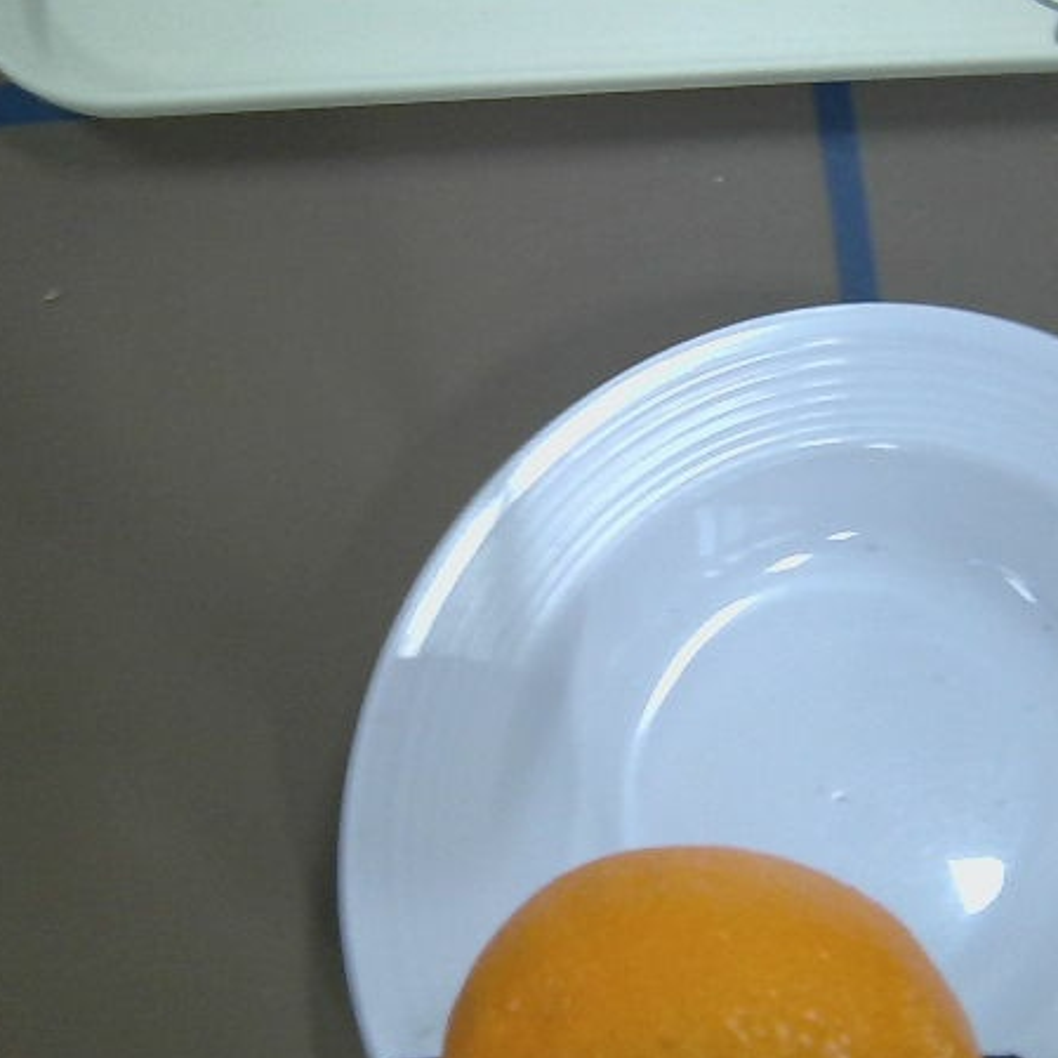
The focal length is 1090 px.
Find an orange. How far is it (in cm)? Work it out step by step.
Position in the image: (658, 955)
Endpoints: (481, 956), (924, 956)
Size in pixels = 924 − 481 = 443 px
True size ≈ 6.5 cm
Depth = focal length × true size ÷ size in pixels = 1090 × 6.5 ÷ 443 = 16.0 cm
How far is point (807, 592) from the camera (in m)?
0.257
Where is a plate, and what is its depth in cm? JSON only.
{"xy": [894, 597], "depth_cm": 26.0}
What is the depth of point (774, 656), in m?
0.257
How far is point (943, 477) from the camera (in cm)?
24.7
